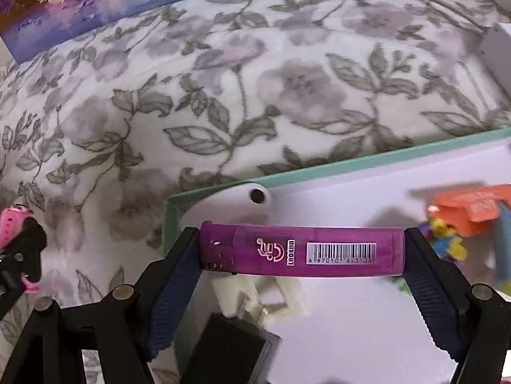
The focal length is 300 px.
To grasp the purple tube, the gripper must open about 0.7 inches.
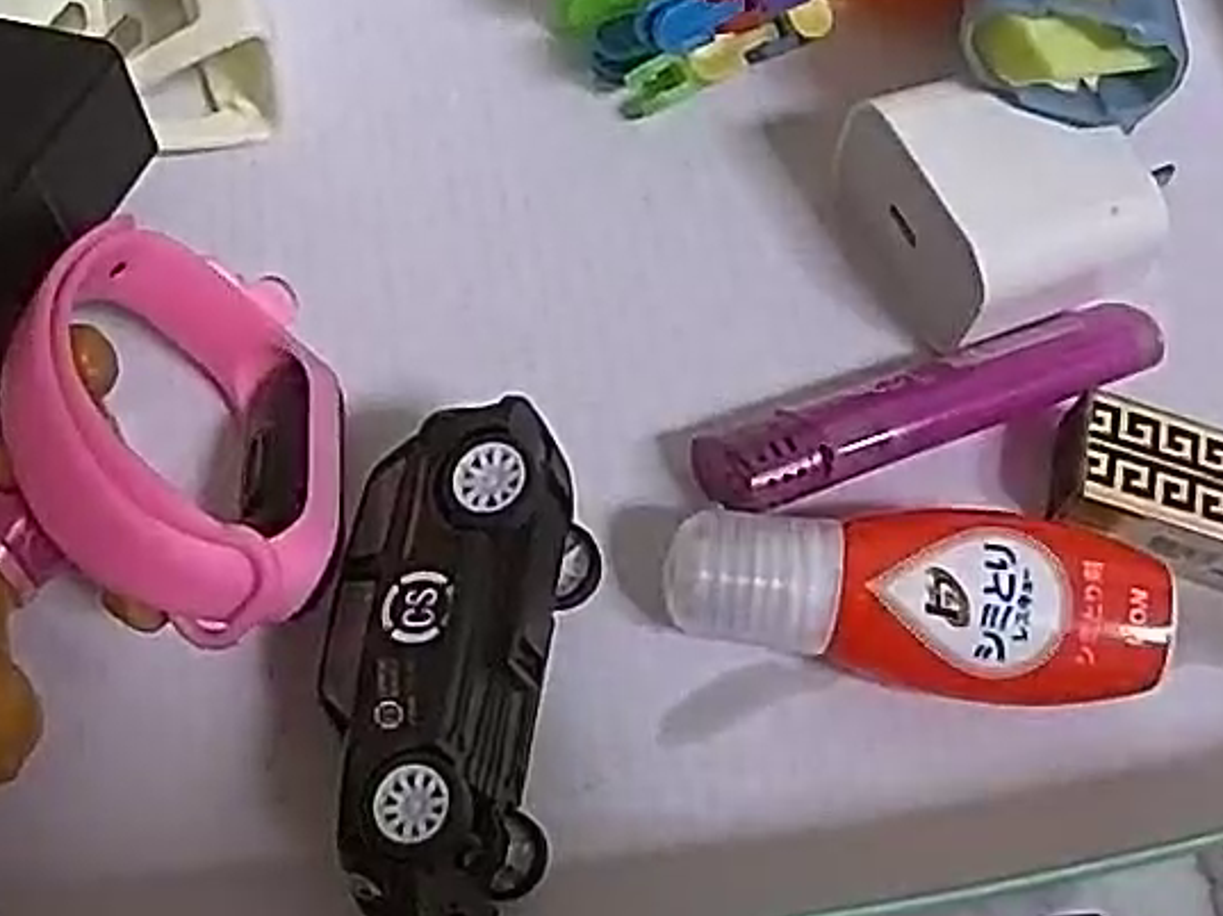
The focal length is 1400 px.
To grasp the pink watch, the gripper must open about 1.9 inches.
